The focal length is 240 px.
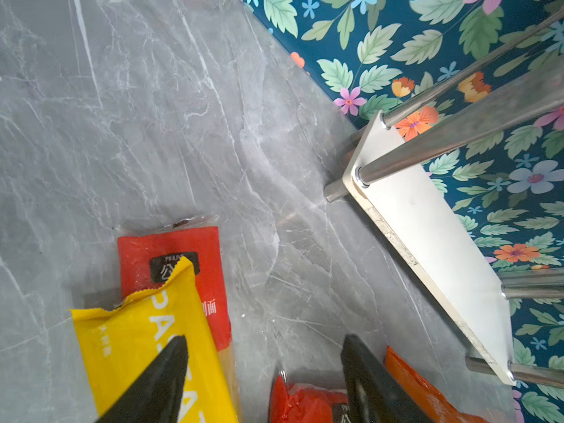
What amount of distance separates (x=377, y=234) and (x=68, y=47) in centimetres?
48.5

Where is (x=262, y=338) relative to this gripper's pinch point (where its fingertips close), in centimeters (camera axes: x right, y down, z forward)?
(-1.8, 8.0, 16.3)

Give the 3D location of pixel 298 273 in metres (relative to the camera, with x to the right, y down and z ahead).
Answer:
(0.021, 0.077, 0.313)

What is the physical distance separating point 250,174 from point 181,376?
24.7 cm

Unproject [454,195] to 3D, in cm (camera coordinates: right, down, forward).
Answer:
(43.0, -3.7, 61.3)

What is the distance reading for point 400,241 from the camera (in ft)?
1.176

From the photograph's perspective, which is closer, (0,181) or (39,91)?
(0,181)

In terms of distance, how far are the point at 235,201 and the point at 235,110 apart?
0.125 m

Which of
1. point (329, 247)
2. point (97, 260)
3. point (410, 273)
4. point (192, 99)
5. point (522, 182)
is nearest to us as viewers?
point (97, 260)

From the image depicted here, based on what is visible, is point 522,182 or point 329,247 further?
point 522,182

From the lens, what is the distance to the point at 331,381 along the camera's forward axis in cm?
29.7

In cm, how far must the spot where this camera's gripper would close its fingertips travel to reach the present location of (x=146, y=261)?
14.7

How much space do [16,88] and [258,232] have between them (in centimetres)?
25.4

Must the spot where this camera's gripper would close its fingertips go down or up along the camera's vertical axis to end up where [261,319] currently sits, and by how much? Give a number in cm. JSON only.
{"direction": "down", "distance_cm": 6.3}

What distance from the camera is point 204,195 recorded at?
0.265 m

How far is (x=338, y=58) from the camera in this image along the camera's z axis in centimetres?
45.1

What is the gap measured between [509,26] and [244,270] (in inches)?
19.51

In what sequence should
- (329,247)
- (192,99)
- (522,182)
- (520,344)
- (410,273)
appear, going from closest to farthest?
1. (192,99)
2. (329,247)
3. (410,273)
4. (522,182)
5. (520,344)

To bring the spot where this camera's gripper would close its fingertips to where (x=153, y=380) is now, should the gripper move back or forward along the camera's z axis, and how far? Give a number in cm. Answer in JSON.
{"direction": "back", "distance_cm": 2.7}

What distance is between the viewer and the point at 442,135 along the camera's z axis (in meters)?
0.256

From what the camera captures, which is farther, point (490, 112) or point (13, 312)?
point (490, 112)

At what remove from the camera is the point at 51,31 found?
8.51 inches

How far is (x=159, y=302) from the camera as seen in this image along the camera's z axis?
16.3 cm

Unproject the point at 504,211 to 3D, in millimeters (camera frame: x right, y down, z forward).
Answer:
(544, 1, 607)

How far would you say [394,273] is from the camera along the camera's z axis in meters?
0.447

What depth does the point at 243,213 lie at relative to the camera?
0.287 m

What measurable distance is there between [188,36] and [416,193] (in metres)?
0.425
